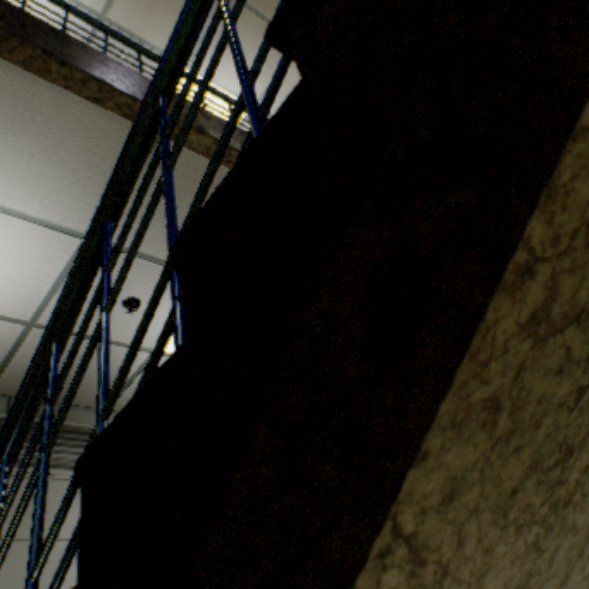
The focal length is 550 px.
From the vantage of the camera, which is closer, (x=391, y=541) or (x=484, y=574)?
(x=391, y=541)

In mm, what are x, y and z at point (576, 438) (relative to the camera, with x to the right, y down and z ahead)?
(445, 225, 835)

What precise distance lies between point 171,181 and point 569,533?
1.01 meters

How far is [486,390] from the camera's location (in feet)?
2.22

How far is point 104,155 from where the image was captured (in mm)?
3410

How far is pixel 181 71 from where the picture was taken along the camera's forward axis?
4.59 feet

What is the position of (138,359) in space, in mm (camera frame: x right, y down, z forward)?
(-1324, 551, 4990)

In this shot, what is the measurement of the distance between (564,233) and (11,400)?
17.2 feet

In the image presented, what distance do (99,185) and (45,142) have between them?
40 centimetres

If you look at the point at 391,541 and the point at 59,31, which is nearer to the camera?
the point at 391,541

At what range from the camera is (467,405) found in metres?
0.67

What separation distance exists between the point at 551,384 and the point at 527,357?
0.29ft

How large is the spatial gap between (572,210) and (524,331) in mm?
161

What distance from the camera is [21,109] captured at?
10.2 ft

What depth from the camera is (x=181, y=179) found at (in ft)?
11.9

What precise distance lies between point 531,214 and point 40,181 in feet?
11.2

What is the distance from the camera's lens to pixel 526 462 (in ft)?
2.56

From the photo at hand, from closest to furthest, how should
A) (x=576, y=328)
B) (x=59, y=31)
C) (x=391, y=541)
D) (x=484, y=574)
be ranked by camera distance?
(x=391, y=541)
(x=576, y=328)
(x=484, y=574)
(x=59, y=31)

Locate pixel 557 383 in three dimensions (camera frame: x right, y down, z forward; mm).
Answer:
(376, 125, 754)

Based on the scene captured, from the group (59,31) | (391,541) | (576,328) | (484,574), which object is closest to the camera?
(391,541)

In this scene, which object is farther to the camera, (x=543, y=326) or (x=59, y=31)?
(x=59, y=31)

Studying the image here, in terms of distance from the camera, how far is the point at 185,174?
11.9 feet

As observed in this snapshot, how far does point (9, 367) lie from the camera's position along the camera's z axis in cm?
474
